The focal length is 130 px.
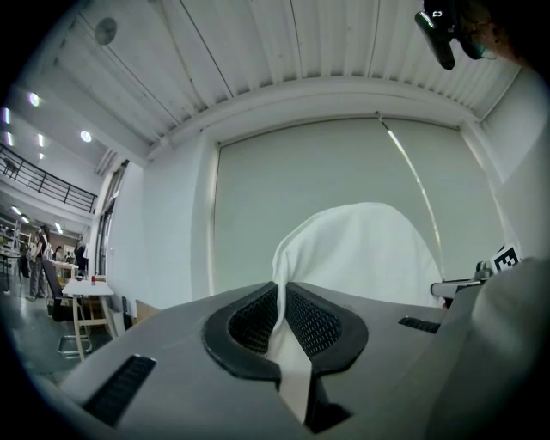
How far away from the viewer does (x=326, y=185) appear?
34.01 inches

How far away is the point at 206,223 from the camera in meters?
0.948

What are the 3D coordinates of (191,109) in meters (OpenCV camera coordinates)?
(-0.934, -1.179, 1.008)

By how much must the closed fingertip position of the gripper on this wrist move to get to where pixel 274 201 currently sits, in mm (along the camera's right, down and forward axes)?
(-29, -173, 812)

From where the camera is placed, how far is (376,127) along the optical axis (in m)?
0.901

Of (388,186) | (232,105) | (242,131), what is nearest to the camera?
(388,186)

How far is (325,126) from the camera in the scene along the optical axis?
1010mm

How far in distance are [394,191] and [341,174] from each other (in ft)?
1.341

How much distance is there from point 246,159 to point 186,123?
3.002 feet

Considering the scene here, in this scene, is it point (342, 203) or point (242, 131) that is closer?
point (342, 203)

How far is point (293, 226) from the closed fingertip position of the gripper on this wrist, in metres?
0.737

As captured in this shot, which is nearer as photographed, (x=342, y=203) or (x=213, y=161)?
(x=342, y=203)

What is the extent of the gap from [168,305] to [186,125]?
5.697 feet

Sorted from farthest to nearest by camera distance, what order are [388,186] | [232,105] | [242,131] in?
[242,131], [232,105], [388,186]

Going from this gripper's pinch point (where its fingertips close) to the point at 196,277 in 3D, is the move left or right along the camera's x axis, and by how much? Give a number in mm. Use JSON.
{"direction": "left", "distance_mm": 547}

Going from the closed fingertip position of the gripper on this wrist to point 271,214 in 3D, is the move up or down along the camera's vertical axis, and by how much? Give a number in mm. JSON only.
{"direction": "up", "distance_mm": 80}

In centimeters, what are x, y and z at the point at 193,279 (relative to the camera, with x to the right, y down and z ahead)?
(-54.2, 40.0, 71.4)

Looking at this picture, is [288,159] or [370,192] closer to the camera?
[370,192]

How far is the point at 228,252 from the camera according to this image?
0.901m

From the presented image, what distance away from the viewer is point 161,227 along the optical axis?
884 millimetres

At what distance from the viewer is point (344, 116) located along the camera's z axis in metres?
0.992

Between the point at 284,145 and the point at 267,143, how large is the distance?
0.569 feet

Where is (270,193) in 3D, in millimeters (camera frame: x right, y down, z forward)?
(-53, -180, 946)

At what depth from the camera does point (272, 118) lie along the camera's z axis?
1.069m

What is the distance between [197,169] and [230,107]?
0.678 m

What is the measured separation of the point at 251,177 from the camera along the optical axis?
102.7 cm

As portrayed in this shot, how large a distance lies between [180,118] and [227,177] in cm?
102.1
